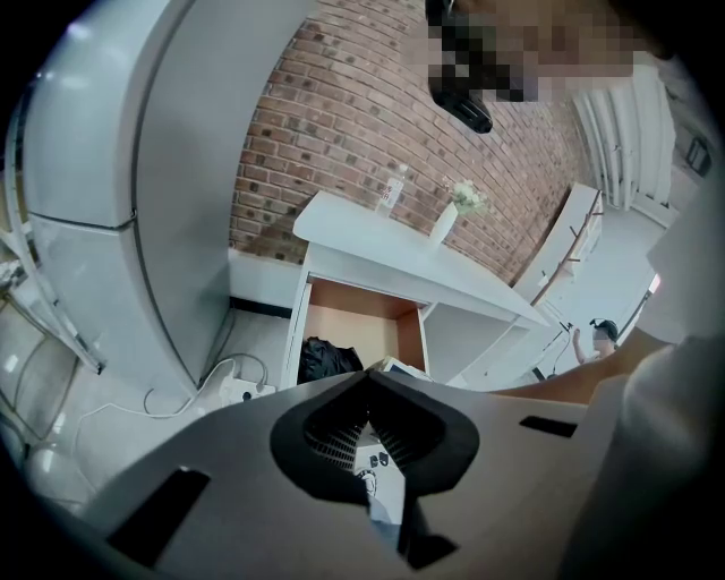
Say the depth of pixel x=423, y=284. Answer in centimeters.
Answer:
34.4 centimeters.
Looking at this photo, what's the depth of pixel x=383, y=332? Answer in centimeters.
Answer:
46.5 centimeters.
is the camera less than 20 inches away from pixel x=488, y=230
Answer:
No.
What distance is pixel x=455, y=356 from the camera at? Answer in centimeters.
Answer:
78.7 centimeters.
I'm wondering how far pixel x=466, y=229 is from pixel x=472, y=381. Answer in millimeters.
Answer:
1144 millimeters.
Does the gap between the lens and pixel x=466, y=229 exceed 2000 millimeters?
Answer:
No.
